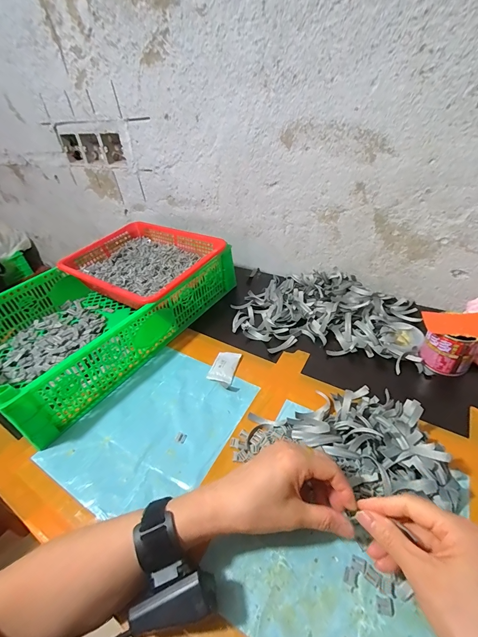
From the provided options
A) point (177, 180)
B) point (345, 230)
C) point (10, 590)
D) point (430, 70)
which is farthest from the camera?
point (177, 180)

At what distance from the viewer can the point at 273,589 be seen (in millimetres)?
280

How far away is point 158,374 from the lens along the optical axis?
499mm

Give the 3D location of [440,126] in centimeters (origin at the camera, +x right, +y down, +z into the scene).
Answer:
(28.0, -26.7, 42.2)

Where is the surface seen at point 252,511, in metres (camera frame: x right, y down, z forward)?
(0.012, 0.170, 0.268)

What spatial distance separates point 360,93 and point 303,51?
10.7 cm

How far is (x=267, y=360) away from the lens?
0.508m

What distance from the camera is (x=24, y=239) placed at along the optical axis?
126.1cm

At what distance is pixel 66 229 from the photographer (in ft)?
3.662

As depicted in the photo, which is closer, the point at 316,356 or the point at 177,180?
the point at 316,356

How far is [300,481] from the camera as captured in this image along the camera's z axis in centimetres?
27.8

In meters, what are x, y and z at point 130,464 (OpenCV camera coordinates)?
(-0.138, 0.185, 0.385)

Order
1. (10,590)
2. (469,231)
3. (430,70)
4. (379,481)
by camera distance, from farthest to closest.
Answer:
(469,231)
(430,70)
(379,481)
(10,590)

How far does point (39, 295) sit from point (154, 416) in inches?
14.85

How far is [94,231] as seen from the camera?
41.20 inches

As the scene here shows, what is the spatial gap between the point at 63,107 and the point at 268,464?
3.196ft

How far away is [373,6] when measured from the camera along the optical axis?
1.278 feet

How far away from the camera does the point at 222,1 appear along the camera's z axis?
1.538ft

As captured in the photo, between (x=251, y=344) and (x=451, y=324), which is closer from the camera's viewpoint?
(x=451, y=324)

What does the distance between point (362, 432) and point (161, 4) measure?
74.2cm

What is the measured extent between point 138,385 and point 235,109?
0.513 metres

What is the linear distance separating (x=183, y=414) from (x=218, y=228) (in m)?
0.466

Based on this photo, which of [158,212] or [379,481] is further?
[158,212]
